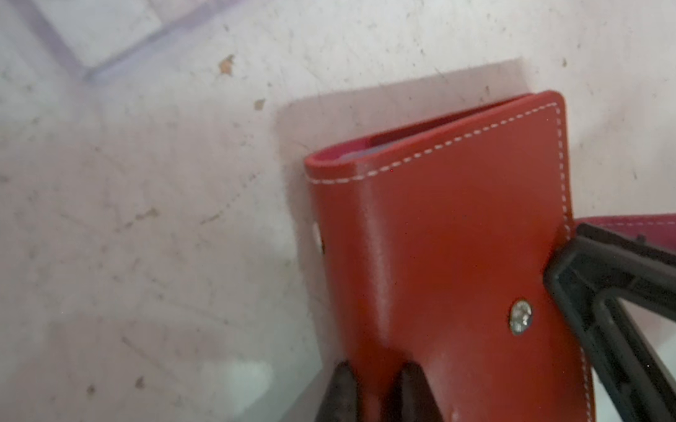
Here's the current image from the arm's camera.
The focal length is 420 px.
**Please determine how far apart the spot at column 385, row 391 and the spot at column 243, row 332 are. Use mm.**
Approximately 33 mm.

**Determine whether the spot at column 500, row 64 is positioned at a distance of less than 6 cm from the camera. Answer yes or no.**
No.

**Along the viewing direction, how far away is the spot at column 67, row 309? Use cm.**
8.1 cm.

